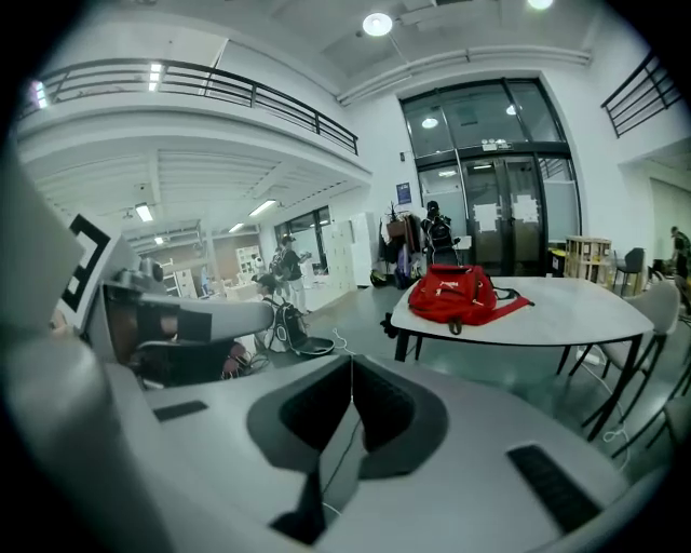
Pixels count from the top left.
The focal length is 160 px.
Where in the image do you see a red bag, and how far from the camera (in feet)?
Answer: x=461, y=294, 1.9 feet
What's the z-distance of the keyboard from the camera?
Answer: I don't see any keyboard in this image.
